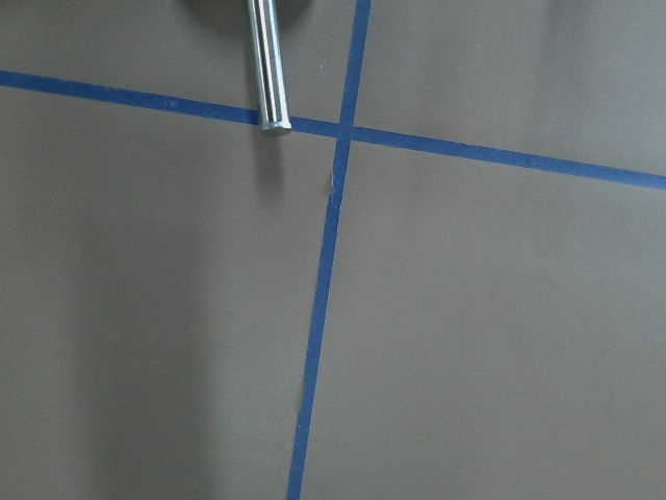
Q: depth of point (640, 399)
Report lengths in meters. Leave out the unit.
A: 0.379
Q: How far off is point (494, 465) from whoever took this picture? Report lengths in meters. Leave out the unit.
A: 0.370
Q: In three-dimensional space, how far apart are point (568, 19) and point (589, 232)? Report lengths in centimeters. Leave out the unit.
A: 15.7
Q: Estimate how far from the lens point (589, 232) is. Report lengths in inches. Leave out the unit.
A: 14.3
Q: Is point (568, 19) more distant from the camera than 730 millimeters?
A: No.
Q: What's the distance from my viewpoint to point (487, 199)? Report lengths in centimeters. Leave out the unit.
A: 35.2
